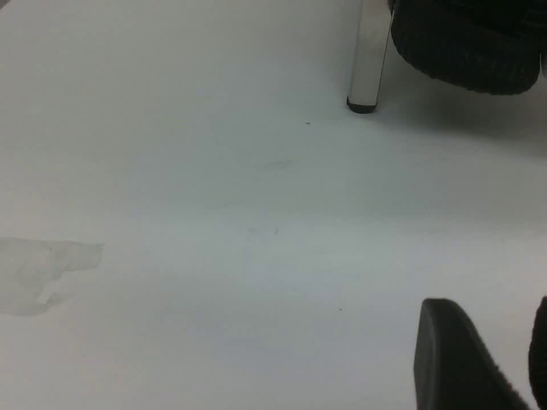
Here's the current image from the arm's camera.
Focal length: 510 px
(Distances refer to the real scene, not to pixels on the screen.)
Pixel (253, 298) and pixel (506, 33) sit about eighteen centimetres from each other.
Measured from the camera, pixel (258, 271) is twenty-seven centimetres away.
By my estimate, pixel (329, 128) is thirty-six centimetres from the camera.
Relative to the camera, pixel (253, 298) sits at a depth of twenty-five centimetres.
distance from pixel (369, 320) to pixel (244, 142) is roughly fifteen centimetres
